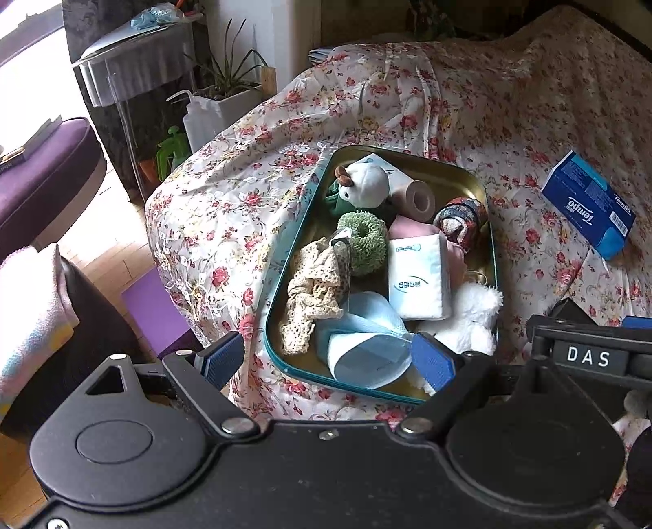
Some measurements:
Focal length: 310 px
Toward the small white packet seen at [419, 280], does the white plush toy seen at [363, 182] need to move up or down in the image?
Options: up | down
down
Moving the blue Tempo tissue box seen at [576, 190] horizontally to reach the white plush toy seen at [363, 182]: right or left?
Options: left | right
left
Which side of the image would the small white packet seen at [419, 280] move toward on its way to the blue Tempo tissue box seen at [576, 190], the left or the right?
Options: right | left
right
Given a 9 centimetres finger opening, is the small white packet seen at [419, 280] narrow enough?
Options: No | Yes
Yes
